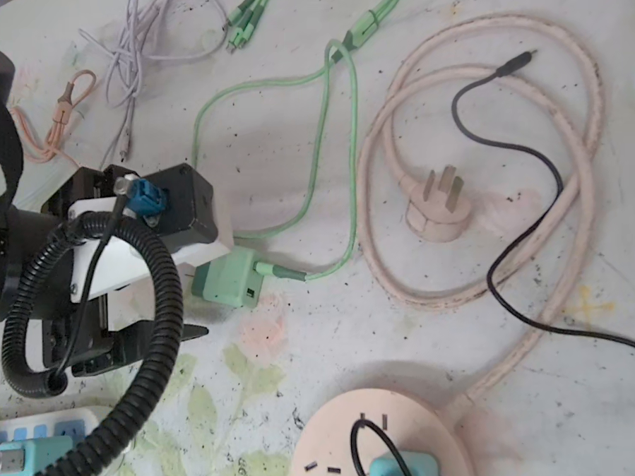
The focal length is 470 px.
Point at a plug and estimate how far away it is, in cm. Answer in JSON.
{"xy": [436, 203], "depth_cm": 27.9}
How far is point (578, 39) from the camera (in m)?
0.29
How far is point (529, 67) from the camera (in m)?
0.30
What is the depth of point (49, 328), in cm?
28.5
